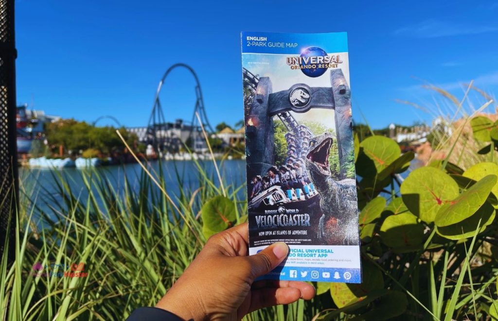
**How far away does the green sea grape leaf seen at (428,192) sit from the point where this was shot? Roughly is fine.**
1.06 meters

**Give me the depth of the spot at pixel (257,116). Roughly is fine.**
1.01 meters

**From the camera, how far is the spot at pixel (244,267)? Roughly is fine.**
0.97 meters

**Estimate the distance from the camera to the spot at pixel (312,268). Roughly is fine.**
0.99 meters

